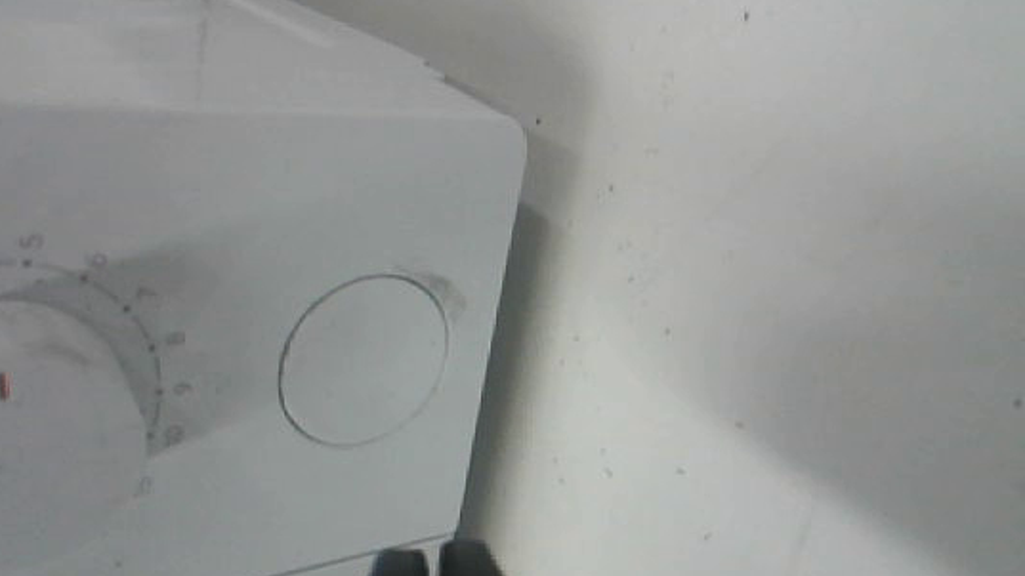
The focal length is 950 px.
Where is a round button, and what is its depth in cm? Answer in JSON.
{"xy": [361, 357], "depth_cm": 17.5}
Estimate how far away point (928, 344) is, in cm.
13.0
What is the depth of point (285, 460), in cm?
17.7
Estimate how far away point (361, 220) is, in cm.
16.3
